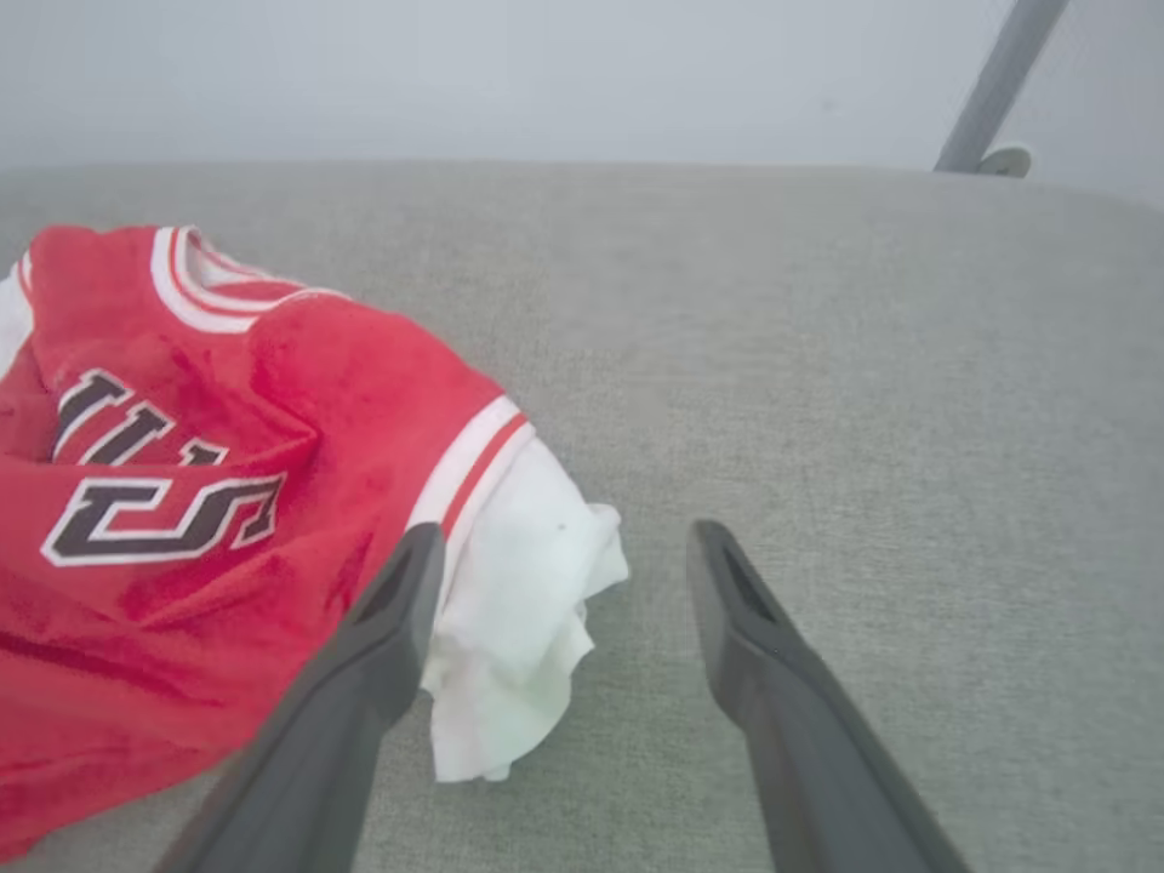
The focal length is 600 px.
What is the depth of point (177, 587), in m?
0.167
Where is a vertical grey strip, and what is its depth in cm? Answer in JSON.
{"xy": [979, 110], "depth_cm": 46.1}
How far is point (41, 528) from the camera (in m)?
0.158
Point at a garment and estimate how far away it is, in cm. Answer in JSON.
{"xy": [68, 589], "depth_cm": 15.7}
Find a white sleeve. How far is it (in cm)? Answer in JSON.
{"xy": [542, 559], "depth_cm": 15.9}
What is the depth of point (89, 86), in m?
0.468
